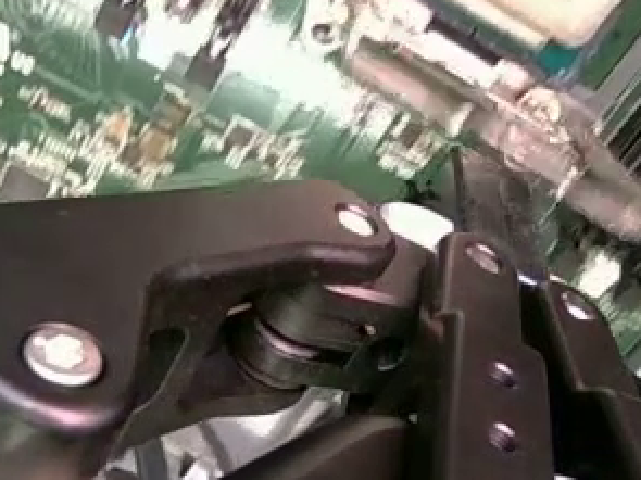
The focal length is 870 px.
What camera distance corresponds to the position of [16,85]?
0.209 metres

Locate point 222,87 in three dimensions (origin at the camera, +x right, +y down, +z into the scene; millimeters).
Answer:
(-22, -35, 205)

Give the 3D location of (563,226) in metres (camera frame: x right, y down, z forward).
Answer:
(0.059, -0.003, 0.204)

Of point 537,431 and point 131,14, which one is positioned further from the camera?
point 131,14

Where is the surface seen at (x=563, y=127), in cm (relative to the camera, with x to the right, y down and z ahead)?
(5.6, -2.6, 19.6)

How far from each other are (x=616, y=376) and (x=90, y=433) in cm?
6.9

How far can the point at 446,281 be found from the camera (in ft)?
0.374

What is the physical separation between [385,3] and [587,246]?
7.5 centimetres

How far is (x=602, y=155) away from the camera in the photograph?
7.77 inches

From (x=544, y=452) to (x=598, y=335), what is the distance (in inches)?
1.66

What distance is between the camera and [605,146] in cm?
19.9

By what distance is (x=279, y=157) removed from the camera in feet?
0.701

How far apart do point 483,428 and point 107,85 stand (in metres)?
0.152

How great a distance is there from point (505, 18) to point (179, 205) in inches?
4.36

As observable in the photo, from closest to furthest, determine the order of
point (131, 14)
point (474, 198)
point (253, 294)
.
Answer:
point (253, 294) < point (474, 198) < point (131, 14)

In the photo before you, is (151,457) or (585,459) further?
(151,457)

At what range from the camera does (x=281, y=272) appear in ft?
0.334

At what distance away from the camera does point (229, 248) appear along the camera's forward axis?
0.316ft

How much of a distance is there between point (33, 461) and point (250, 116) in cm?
14.7

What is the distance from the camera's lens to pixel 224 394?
4.24 inches

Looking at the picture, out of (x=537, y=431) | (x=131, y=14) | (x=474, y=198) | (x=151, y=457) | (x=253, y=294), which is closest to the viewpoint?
(x=537, y=431)

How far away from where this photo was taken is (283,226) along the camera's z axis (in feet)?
0.346

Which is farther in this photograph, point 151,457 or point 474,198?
point 151,457
